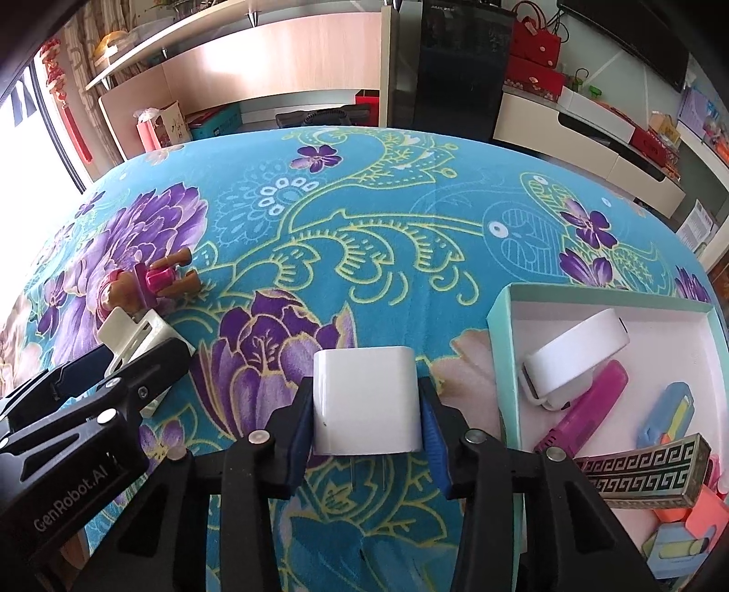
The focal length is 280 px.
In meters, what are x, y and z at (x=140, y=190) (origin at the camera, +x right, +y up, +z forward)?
(-0.263, 0.145, 0.228)

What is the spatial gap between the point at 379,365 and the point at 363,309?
4.8 centimetres

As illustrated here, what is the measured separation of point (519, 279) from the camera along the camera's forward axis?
0.505 feet

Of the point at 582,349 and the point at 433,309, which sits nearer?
the point at 582,349

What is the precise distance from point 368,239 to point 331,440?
0.119 metres

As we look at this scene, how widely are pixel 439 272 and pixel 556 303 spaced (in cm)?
7.0

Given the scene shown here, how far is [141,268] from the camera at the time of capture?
0.119m

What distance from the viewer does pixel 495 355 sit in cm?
12.7

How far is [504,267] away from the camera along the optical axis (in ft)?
0.518

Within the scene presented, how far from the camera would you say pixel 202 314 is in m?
0.147

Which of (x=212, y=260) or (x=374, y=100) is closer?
(x=212, y=260)

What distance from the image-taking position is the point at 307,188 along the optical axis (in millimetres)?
193

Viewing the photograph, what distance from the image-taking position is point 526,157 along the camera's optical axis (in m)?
0.226

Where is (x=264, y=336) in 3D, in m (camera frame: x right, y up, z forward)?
(-0.052, -0.012, 0.141)

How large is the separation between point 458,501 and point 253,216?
212mm

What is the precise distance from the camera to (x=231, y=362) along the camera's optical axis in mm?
133

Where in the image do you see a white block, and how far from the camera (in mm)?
[365,401], 98 mm

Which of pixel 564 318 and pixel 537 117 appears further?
pixel 537 117

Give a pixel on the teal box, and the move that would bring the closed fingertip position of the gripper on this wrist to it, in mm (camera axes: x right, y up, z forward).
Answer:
(501,328), offset (62, 29, -13)
